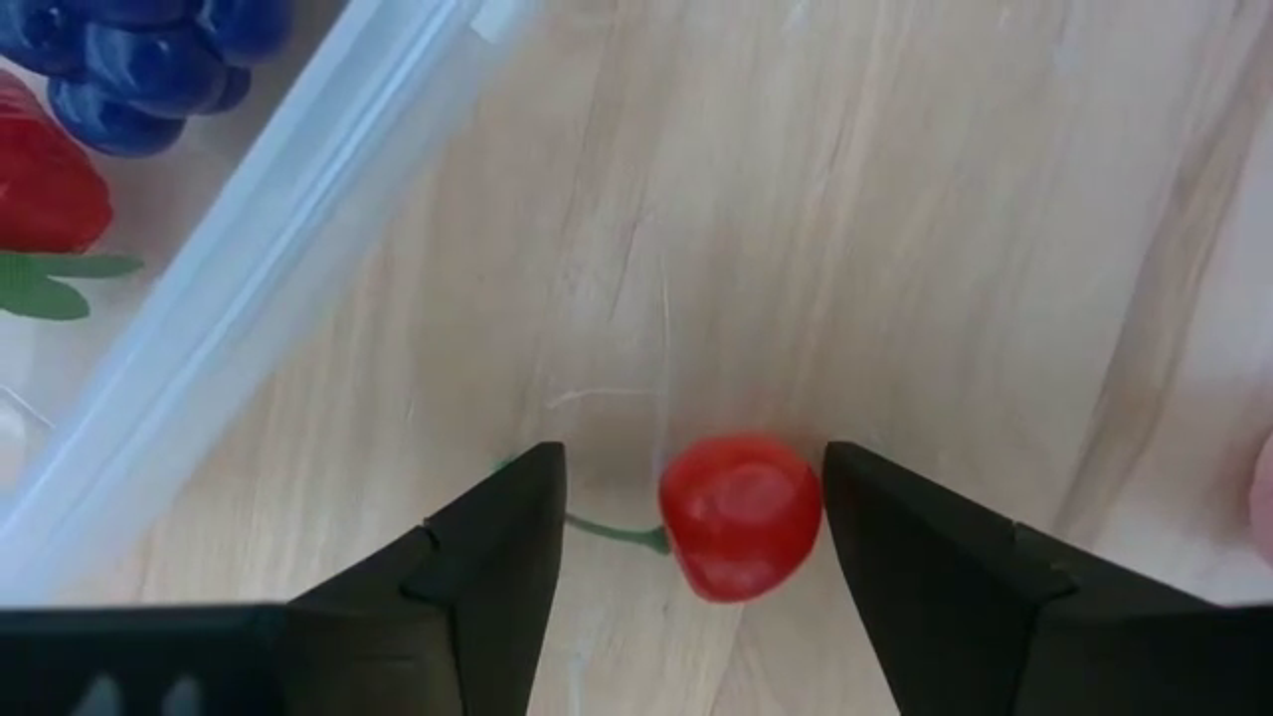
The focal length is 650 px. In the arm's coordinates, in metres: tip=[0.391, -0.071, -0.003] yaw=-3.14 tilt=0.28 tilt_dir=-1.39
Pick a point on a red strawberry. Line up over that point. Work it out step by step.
Red strawberry: pixel (40, 189)
Where the gripper would land: (701, 476)
Error right in the picture ≈ -0.100 m
Error up in the picture ≈ 0.046 m
Picture right, in the arm's axes = (cos(yaw), sin(yaw)) = (cos(-3.14), sin(-3.14)) = (-1.000, -0.002)
Picture up, in the arm's axes = (-sin(yaw), cos(yaw)) = (0.002, -1.000)
Move = error right × picture right + error up × picture up = -0.100 × (-1.000, -0.002) + 0.046 × (0.002, -1.000) = (0.100, -0.046) m
New position = tip + move = (0.391, -0.071) + (0.100, -0.046) = (0.491, -0.117) m
Distance to move = √(0.100² + (-0.046)²) = 0.110 m
Lined up before moving (within 0.02 m)? 0.110 ≥ 0.02, so no
